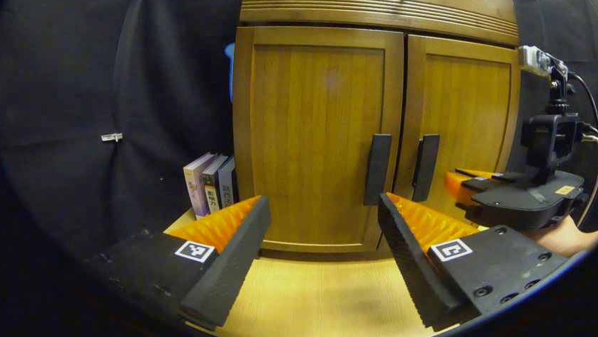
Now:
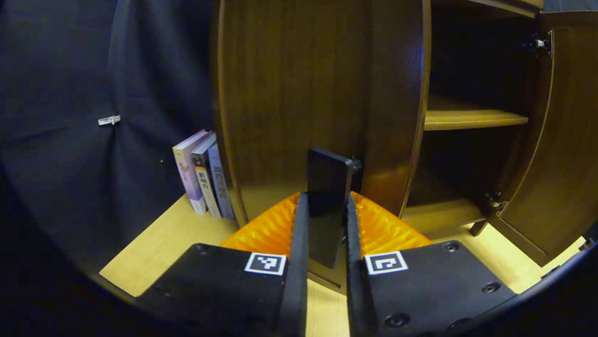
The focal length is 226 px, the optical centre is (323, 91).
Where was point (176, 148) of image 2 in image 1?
[186, 168]
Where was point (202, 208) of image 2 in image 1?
hidden
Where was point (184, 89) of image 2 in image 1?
[188, 112]
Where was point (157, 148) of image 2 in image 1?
[157, 167]
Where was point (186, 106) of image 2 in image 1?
[189, 130]
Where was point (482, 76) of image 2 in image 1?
hidden
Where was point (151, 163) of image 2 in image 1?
[151, 180]
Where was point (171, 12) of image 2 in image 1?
[177, 37]
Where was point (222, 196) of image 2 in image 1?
hidden
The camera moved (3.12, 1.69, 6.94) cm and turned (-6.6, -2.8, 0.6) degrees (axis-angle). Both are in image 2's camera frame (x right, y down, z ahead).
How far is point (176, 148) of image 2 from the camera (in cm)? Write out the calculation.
Match in image 1: (186, 168)
Lens distortion: too large to triangulate
Estimated depth ≈ 45.9 cm
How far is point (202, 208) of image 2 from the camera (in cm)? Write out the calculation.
Match in image 1: hidden, so can't triangulate
Estimated depth ≈ 51.4 cm
